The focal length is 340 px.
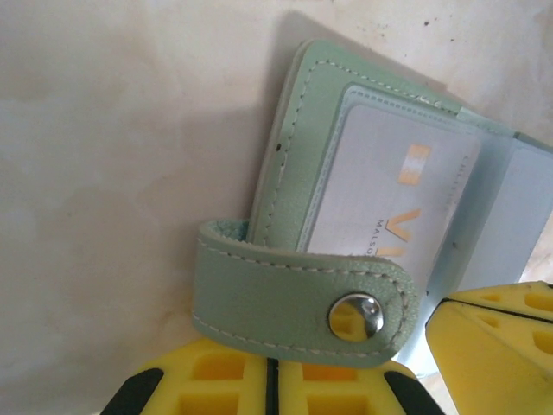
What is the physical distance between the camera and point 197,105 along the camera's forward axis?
6.7 cm

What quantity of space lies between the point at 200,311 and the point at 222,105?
42mm

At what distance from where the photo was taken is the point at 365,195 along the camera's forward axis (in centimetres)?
9.1

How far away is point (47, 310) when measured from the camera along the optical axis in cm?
6.7

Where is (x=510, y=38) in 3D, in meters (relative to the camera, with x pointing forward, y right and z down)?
(0.109, 0.077, -0.056)

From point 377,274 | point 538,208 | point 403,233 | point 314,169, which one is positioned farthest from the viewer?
point 538,208

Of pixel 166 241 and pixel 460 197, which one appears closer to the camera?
pixel 166 241

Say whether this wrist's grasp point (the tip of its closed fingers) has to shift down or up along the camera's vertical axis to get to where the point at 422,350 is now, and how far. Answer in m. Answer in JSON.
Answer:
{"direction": "down", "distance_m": 0.021}

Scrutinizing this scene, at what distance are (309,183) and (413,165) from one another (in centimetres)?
3.5

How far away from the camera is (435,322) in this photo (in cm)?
10.6

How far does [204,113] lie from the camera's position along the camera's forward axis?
0.225ft

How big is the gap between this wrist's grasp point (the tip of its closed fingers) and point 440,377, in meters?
0.133

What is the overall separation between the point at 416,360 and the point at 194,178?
117mm

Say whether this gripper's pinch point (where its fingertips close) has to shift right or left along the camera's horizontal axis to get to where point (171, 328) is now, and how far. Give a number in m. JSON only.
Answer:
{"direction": "left", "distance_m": 0.025}

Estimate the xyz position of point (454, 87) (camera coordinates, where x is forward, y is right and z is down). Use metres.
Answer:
(0.103, 0.056, -0.038)

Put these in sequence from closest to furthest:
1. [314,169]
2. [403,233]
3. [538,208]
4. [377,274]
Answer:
1. [377,274]
2. [314,169]
3. [403,233]
4. [538,208]

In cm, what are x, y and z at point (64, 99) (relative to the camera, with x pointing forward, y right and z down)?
(5.6, -3.5, -1.8)

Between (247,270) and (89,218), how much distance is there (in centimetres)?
3.2

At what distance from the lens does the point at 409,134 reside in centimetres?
9.2

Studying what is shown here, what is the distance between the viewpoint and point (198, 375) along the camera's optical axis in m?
0.069

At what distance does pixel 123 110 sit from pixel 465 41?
9.7 centimetres

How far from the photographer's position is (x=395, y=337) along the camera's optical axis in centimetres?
6.3

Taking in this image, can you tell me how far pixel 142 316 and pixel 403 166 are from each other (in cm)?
7.7

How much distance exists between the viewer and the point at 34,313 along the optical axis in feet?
0.215

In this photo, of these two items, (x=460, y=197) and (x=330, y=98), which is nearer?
(x=330, y=98)

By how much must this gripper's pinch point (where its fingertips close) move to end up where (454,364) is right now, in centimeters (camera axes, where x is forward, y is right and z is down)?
(0.3, 5.2, 1.0)
